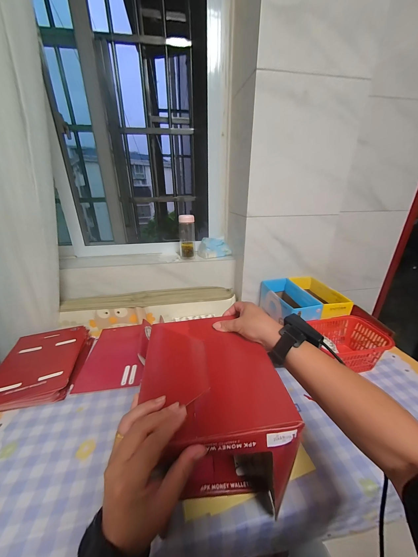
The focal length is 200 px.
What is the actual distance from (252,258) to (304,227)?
238 millimetres

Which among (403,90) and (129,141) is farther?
(129,141)

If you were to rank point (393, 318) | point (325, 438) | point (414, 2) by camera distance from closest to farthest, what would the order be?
1. point (325, 438)
2. point (414, 2)
3. point (393, 318)

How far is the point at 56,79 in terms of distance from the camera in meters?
0.873

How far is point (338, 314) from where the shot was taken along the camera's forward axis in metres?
0.677

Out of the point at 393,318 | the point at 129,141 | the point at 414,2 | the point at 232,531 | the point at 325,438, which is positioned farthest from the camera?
the point at 393,318

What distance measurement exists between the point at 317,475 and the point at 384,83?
1271 mm

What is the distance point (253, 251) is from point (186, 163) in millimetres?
709

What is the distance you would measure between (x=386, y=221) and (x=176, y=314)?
103.8 cm

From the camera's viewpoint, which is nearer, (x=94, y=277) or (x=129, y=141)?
(x=94, y=277)

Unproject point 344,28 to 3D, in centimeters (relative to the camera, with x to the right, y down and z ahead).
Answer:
(39.4, -72.9, 59.2)

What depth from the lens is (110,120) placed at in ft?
3.127

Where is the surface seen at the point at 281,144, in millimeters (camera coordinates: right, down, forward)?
(231, -429, 648)

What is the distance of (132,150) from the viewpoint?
1.031 metres

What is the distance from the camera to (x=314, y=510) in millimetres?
341

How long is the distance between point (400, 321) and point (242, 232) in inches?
61.31

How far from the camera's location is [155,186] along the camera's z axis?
1150mm

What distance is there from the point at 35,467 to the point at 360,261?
1354 mm

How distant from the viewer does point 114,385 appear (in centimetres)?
55.2

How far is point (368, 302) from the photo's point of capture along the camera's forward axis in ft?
3.653

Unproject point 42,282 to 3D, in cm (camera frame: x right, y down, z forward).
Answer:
(-56.4, 1.5, 68.8)

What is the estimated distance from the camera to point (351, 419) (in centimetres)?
25.7

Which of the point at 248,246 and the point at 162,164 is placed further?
the point at 162,164
